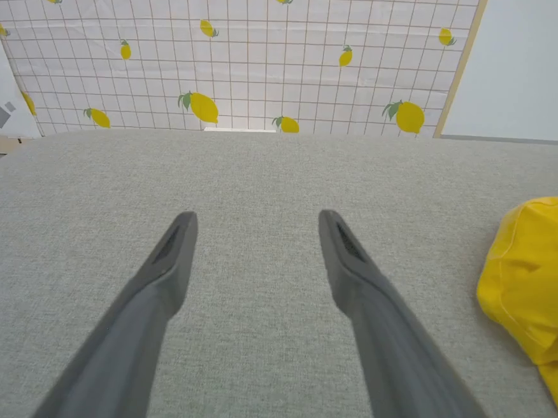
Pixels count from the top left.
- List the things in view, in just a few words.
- Gripper fingers, grey surface, yellow item, lemon-patterned backdrop, white panel
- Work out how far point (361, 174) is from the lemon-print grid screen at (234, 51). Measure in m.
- About 0.639 meters apart.
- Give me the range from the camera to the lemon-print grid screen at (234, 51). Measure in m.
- Close to 0.797 meters.
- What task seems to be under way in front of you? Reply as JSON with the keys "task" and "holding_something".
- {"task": "unclear", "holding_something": false}
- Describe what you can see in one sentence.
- Two dark gripper fingers reach out over a mostly bare grey speckled surface, with a bright yellow item at the right edge and a white lemon-patterned grid backdrop behind.
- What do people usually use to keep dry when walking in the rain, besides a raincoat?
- An umbrella
